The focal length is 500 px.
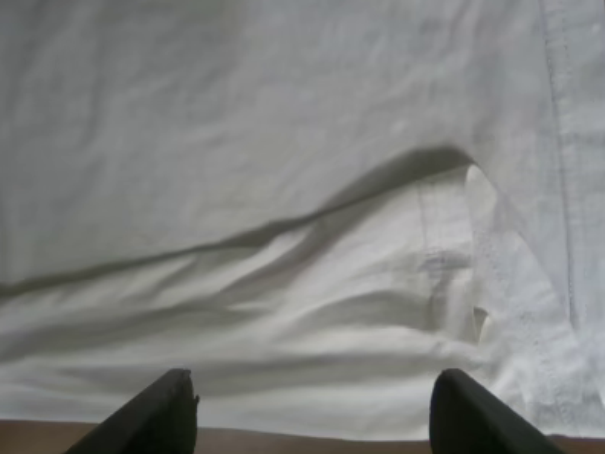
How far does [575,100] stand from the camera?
18.2cm

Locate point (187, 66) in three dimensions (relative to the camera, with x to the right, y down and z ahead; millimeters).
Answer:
(-55, -76, 233)

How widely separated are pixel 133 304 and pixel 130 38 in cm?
14.8

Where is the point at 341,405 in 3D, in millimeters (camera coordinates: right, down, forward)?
(23, 102, 286)

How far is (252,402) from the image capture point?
0.299 metres

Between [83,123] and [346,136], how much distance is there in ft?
0.472

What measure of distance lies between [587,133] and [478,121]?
40 millimetres

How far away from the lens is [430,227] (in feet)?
0.738

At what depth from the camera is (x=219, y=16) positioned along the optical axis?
217mm

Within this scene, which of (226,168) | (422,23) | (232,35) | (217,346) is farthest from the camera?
(217,346)

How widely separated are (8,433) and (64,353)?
230mm

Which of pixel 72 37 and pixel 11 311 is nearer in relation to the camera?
pixel 72 37

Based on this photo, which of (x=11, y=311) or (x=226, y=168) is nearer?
(x=226, y=168)

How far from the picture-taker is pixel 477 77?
19.1 centimetres

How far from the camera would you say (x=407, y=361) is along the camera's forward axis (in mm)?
257

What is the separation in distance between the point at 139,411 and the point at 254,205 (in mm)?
185

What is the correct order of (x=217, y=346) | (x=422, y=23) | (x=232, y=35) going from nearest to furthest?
(x=422, y=23)
(x=232, y=35)
(x=217, y=346)

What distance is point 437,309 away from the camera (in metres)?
0.237

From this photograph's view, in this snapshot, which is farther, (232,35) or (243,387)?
(243,387)

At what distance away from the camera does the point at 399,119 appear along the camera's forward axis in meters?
0.209

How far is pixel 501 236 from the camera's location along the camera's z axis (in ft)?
0.708

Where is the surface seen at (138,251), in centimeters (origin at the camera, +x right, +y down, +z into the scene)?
(-9.3, 1.4, 28.5)

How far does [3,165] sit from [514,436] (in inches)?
11.94
